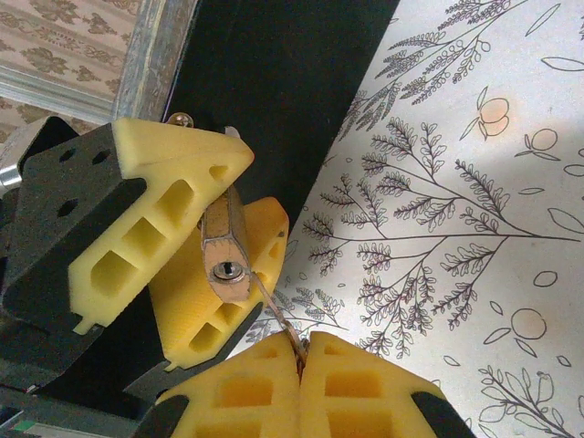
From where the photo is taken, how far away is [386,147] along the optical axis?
0.157 metres

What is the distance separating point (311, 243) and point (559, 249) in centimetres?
11.1

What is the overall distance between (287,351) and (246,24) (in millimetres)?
118

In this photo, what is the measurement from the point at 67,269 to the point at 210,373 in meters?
0.039

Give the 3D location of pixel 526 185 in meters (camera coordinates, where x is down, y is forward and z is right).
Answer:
(-0.010, 0.108, 0.071)

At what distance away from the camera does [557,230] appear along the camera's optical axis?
0.328 ft

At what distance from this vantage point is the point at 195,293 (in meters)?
0.115

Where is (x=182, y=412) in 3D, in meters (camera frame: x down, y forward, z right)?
(0.033, 0.060, -0.019)

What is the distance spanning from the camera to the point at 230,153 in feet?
0.333

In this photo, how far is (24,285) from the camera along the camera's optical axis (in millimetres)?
73

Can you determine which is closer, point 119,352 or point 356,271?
point 119,352

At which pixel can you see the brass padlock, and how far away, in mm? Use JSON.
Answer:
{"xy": [226, 248], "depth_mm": 93}

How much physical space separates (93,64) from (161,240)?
72.5cm

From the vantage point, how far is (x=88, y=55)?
639mm

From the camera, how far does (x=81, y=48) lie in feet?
2.049

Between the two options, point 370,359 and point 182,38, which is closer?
point 370,359

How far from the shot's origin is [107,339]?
116 mm

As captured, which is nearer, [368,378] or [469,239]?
[368,378]
